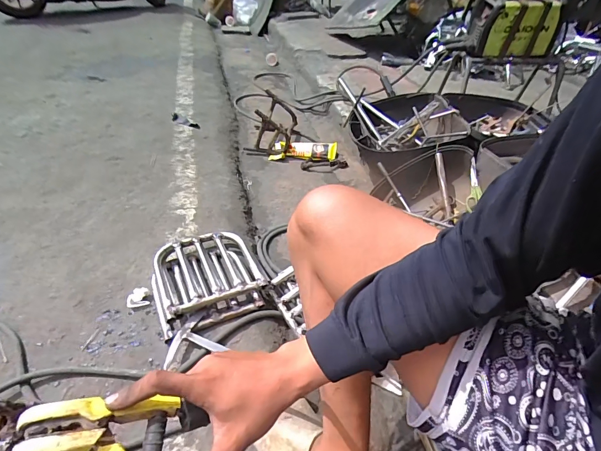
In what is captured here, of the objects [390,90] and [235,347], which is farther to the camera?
[390,90]

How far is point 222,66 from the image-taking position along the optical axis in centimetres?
252.7

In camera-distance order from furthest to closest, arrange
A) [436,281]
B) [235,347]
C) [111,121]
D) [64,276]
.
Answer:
[111,121] > [64,276] > [235,347] > [436,281]

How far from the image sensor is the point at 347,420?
543 mm

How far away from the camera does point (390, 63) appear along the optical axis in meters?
2.327

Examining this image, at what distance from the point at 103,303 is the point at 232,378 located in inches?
26.65

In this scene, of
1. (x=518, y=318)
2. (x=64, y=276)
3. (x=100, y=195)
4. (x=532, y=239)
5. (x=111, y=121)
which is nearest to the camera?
(x=532, y=239)

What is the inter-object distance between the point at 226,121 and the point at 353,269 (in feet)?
5.009

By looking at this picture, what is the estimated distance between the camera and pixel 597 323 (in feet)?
0.896

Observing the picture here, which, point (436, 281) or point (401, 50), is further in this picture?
point (401, 50)

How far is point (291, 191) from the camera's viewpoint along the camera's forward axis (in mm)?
1411

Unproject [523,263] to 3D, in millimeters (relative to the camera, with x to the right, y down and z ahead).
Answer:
(188, 32, 298)

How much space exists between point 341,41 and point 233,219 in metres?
2.002

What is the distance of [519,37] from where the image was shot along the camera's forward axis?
1358mm

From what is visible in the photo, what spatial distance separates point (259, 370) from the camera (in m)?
0.360

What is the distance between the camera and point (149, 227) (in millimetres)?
1102

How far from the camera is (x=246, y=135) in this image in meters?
1.742

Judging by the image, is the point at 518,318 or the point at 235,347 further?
the point at 235,347

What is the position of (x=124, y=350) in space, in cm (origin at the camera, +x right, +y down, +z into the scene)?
(-39.2, 27.7, 78.4)

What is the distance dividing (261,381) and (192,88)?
6.557 ft

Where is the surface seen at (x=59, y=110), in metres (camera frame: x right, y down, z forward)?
(-1.180, -0.564, 1.726)

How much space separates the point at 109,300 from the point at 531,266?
2.954ft

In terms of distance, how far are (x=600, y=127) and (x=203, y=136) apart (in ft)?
5.118
